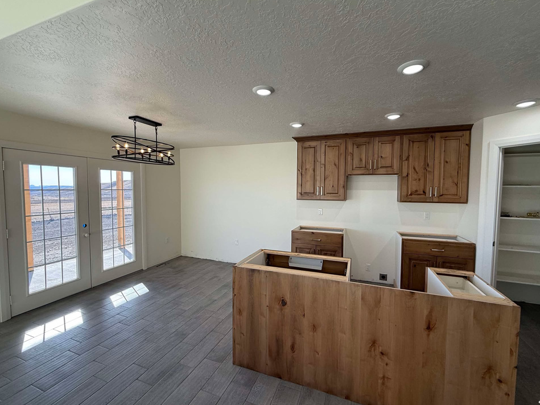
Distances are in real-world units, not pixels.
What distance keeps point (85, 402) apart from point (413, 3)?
3.28 metres

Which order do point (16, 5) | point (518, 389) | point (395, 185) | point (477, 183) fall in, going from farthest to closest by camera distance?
point (395, 185) > point (477, 183) > point (518, 389) > point (16, 5)

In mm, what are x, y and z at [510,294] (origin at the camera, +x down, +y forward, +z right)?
(1334, 3179, 3503)

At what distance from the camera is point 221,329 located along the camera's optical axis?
8.52ft

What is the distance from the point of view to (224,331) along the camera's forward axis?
2.56 m

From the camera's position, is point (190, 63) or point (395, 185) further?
point (395, 185)

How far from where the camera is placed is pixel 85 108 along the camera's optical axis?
98.8 inches

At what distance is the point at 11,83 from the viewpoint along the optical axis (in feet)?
6.26

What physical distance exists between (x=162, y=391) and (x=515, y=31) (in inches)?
132

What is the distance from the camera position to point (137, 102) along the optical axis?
7.50 ft

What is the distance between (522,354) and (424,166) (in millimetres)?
2295

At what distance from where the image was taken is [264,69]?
1615 mm

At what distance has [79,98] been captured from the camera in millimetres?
2212

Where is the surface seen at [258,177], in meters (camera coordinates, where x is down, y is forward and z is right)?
(-0.51, 4.51, -0.23)

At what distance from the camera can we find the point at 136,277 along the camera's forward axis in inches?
159

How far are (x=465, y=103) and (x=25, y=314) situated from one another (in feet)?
18.7

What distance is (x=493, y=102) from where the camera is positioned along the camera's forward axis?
86.4 inches

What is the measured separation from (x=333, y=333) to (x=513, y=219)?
3.05 meters

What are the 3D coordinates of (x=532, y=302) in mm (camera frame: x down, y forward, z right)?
(1420, 3093, 3726)

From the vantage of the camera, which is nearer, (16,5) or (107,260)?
(16,5)

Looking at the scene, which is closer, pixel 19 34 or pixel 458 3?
pixel 458 3

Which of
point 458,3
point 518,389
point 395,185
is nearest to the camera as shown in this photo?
point 458,3

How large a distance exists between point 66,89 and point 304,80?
212cm
